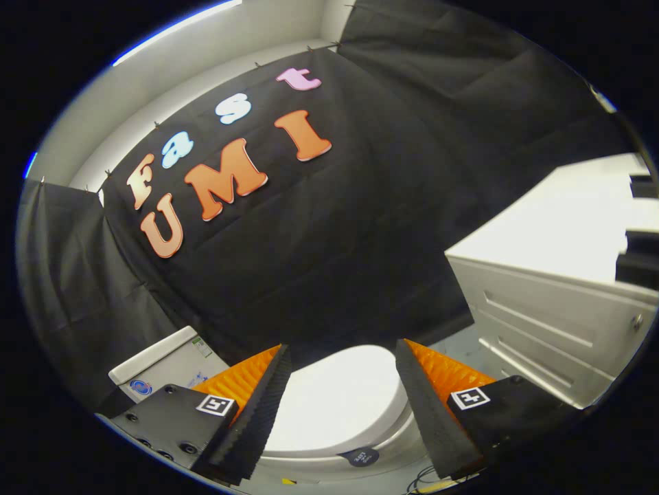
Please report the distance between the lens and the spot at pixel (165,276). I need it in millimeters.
roughly 1100 mm
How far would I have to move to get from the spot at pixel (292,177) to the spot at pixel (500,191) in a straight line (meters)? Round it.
roughly 1.00 m
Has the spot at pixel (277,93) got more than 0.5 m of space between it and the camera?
yep
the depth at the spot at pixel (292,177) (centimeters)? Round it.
roughly 101 cm
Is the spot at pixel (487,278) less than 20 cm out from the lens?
nope
